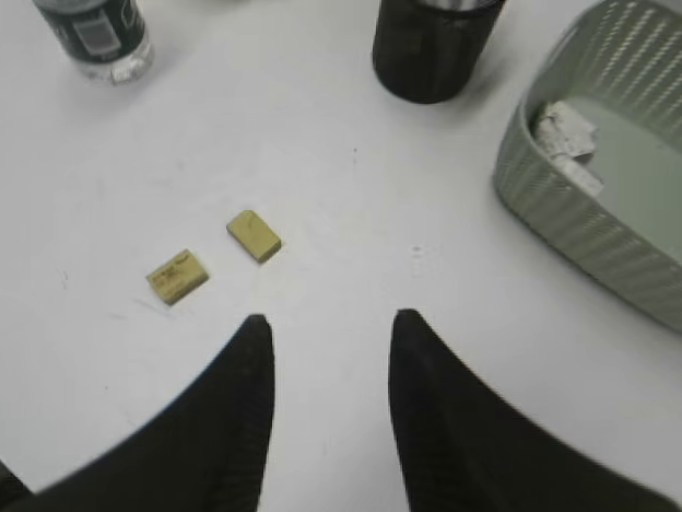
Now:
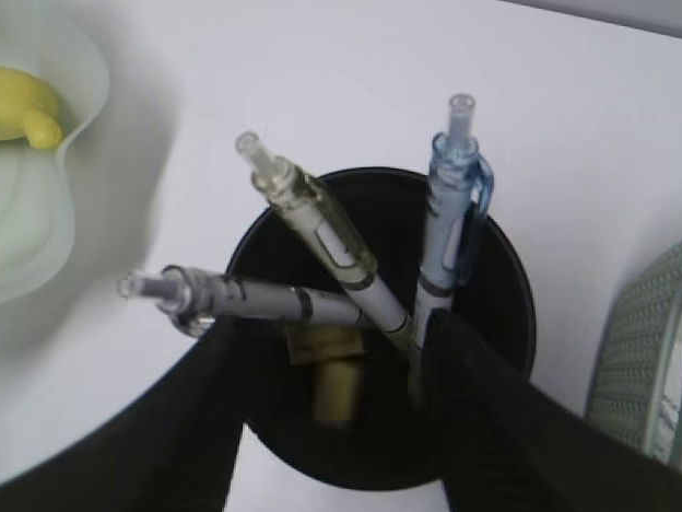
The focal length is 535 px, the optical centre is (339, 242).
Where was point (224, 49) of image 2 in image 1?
out of view
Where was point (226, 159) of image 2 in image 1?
out of view
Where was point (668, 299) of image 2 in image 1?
[575, 25]
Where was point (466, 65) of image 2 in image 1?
out of view
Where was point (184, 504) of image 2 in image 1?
on the gripper
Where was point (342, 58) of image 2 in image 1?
out of view
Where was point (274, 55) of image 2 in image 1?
out of view
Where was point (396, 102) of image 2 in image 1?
out of view
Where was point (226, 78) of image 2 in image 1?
out of view
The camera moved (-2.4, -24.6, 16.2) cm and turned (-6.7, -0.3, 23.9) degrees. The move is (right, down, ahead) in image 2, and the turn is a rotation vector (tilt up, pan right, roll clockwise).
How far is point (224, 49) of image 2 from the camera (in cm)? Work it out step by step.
In image 1: out of view, so can't triangulate
Depth by eye: about 25.9 cm
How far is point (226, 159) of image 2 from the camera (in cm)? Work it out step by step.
In image 1: out of view, so can't triangulate
Depth by eye: about 24.7 cm
